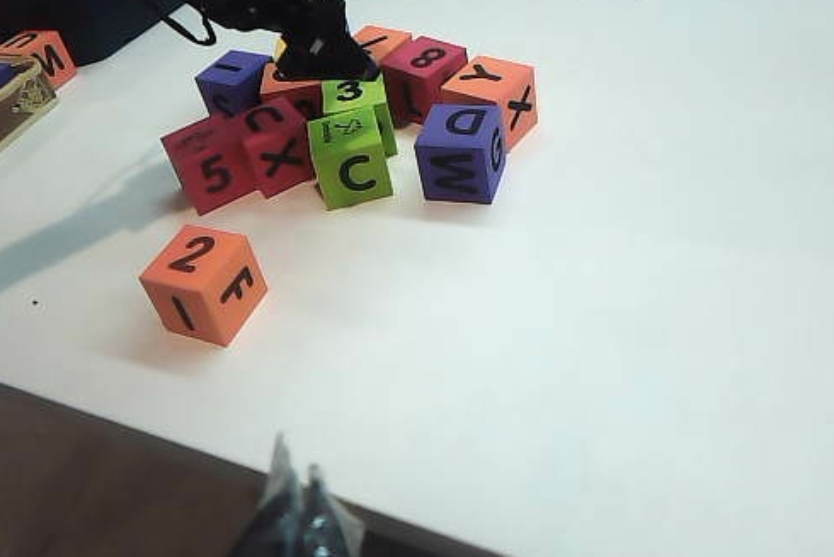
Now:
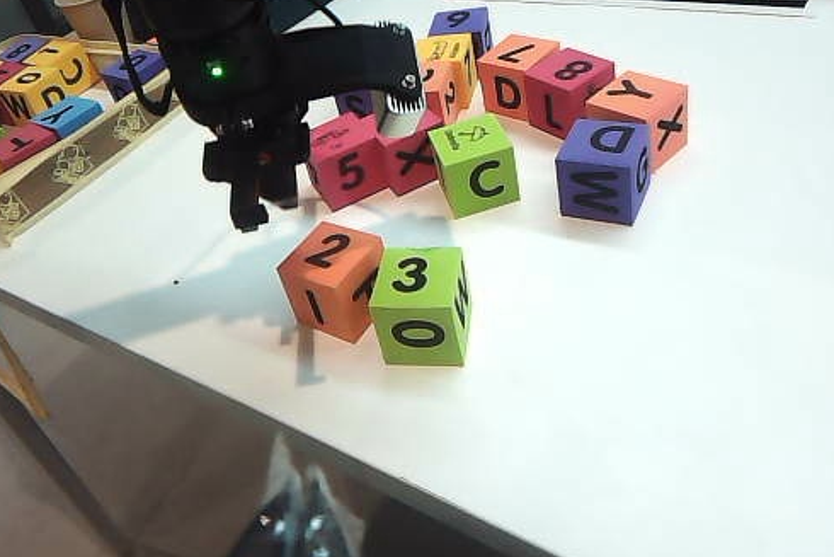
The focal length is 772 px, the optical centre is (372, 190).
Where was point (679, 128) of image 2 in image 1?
[529, 108]
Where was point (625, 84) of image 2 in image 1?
[476, 68]
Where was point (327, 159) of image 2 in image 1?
[190, 162]
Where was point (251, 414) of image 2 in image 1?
[122, 431]
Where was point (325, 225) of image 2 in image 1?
[189, 228]
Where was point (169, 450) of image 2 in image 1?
[57, 480]
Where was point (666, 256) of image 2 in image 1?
[524, 230]
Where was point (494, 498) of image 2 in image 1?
[371, 483]
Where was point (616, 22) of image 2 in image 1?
[470, 10]
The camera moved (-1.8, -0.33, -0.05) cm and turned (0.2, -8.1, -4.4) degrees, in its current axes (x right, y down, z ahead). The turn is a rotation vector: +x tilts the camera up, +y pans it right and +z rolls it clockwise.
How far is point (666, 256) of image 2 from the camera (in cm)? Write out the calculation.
In image 1: (524, 230)
Lens distortion: small
Corrected for the turn = (524, 230) rotated by (-0.2, 8.1, 4.4) degrees = (638, 251)
Disparity in x = 638 - 666 = -28 px
Pixels from centre = 638 - 372 = 266 px
Depth = (focal length · move right - pixels from centre · move ahead) / disparity = (772 · (-1.8) - 266 · (-0.05)) / (-28) = (-1389.6 - (-13.3)) / (-28) = -1376.3 / (-28) = 49.2 cm
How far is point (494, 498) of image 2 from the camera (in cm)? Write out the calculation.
In image 1: (371, 483)
Lens distortion: small
Corrected for the turn = (371, 483) rotated by (-0.2, 8.1, 4.4) degrees = (458, 492)
Disparity in x = 458 - 494 = -36 px
Pixels from centre = 458 - 372 = 86 px
Depth = (focal length · move right - pixels from centre · move ahead) / disparity = (772 · (-1.8) - 86 · (-0.05)) / (-36) = (-1389.6 - (-4.3)) / (-36) = -1385.3 / (-36) = 38.5 cm
